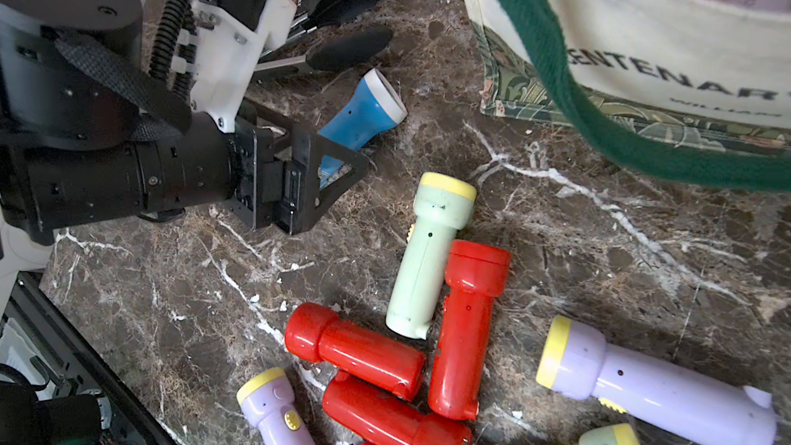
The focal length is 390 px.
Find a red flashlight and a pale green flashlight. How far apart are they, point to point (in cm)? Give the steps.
Red flashlight: at (476, 271), depth: about 27.8 cm
Pale green flashlight: at (445, 196), depth: about 29.2 cm
Gap across the image: about 5.5 cm
Depth gap = 29.2 - 27.8 = 1.4 cm
Total distance = sqrt(gap across the image^2 + depth gap^2) = sqrt(5.5^2 + 1.4^2) = 5.7 cm
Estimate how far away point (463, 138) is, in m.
0.339
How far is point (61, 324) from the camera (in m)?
0.555
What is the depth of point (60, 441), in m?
0.421
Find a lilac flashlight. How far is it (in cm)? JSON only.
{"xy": [267, 394], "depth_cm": 34.3}
